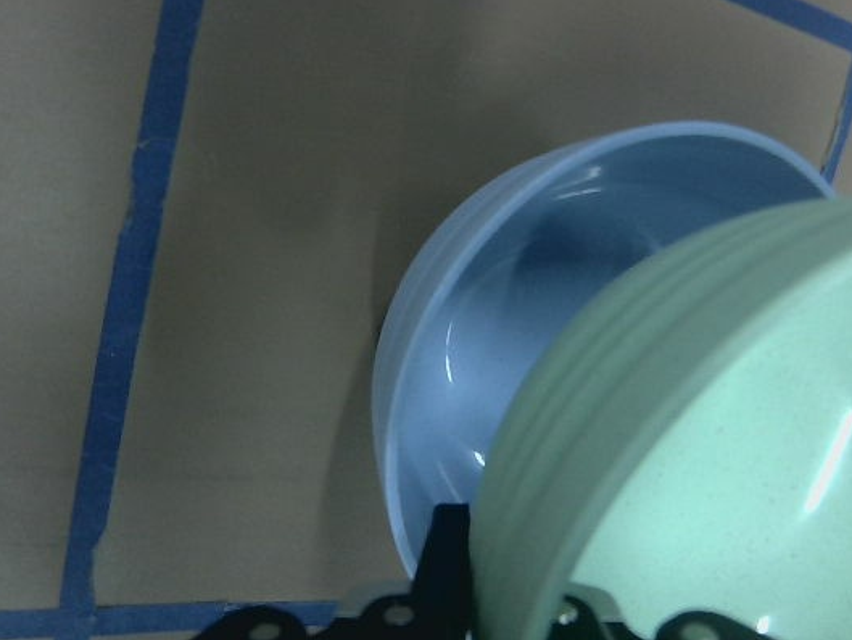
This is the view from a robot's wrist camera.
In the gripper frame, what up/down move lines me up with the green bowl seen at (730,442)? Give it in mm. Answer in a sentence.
For the arm to point straight at the green bowl seen at (730,442), its up/down shift in the gripper's own frame is 21 millimetres up.
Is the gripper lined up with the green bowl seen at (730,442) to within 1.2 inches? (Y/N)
N.
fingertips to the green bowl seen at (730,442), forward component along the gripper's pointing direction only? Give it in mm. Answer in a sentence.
The fingertips would draw even with the green bowl seen at (730,442) after a forward move of 9 millimetres.
